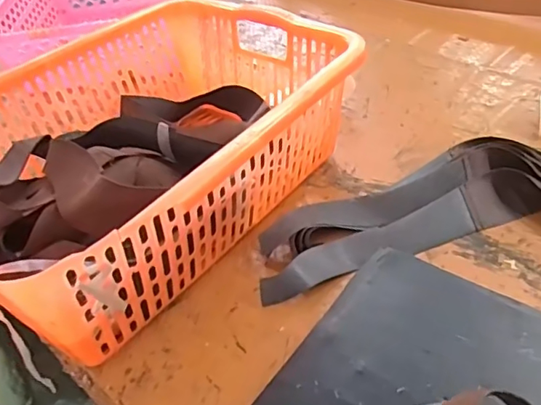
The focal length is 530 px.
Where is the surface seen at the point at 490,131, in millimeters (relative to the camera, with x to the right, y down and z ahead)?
(291, -94, 670)

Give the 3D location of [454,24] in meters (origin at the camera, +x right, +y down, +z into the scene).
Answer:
(0.345, -0.335, 0.951)

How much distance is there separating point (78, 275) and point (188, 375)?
0.137 meters

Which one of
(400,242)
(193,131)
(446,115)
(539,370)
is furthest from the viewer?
(446,115)

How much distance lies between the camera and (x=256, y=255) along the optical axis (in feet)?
1.812

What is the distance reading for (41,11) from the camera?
1049 mm

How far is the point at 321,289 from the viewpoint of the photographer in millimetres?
502

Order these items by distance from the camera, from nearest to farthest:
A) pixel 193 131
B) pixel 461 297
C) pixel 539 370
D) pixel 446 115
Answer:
pixel 539 370 < pixel 461 297 < pixel 193 131 < pixel 446 115

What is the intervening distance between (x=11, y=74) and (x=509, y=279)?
0.566 m

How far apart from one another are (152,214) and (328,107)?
0.844 ft

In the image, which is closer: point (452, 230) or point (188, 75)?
point (452, 230)

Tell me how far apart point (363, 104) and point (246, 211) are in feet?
1.010

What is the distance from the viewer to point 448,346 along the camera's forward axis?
0.424m

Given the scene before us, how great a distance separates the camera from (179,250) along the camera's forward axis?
46.5cm

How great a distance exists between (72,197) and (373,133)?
1.273ft

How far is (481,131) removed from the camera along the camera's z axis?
2.201ft

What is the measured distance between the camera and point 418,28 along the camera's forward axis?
975 millimetres

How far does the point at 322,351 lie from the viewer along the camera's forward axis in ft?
1.435

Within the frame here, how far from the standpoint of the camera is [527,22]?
88.6cm

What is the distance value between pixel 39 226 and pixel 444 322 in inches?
14.41

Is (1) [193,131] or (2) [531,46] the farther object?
(2) [531,46]

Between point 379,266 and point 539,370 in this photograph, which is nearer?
point 539,370

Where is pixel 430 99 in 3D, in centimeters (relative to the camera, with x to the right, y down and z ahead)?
(23.1, -15.0, 73.9)
